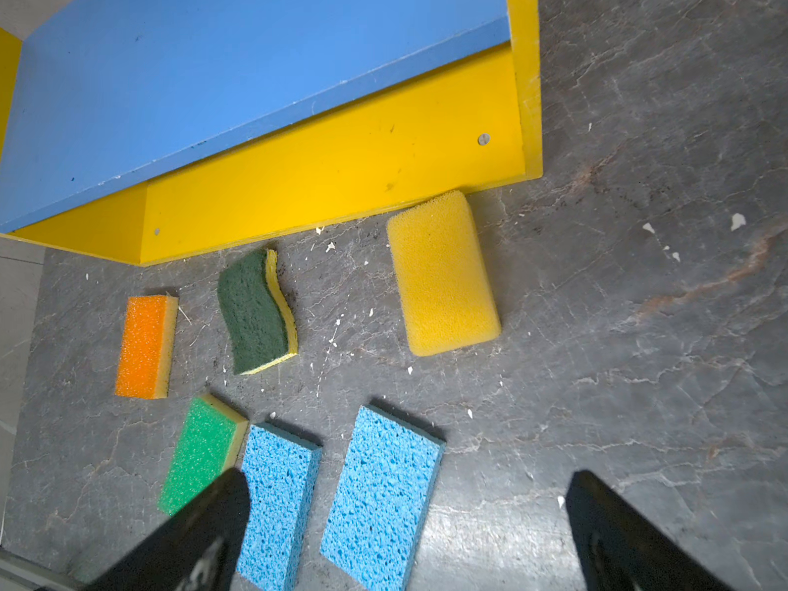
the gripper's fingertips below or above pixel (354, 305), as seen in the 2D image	Below
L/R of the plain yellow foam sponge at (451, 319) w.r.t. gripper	Right
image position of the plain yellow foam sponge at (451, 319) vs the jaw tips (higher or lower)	Higher
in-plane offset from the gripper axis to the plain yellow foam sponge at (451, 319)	Right by 2.7 cm, then down by 4.1 cm
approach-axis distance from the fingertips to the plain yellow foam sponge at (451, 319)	15.6 cm
